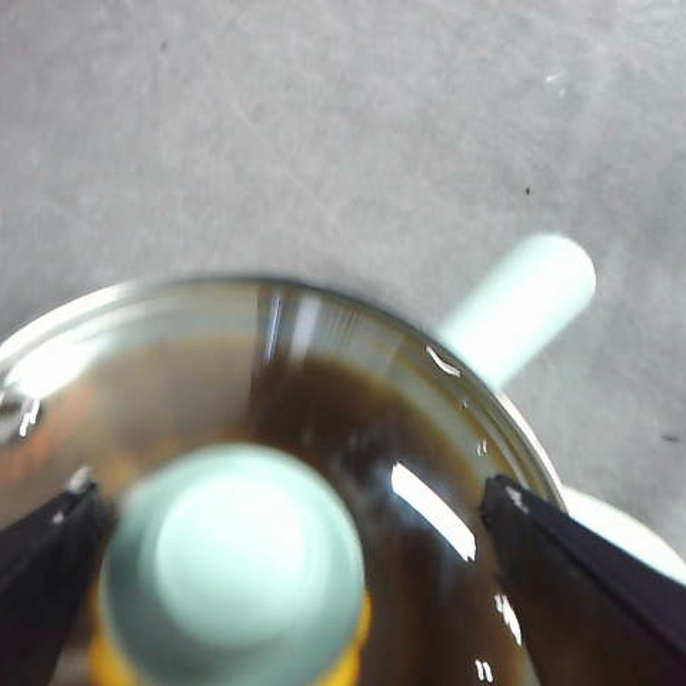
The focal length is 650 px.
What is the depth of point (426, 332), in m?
0.179
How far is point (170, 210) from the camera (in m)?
0.357
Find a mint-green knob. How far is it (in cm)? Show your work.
Pixel: (233, 565)
Opposite edges: (102, 565), (363, 565)
Span in pixels = 363 - 102 = 261 px
Real span ≈ 4.8 cm
Distance from the camera = focal length * real span / span in pixels = 650 * 4.8 / 261 = 12.0 cm
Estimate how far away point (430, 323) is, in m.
0.341
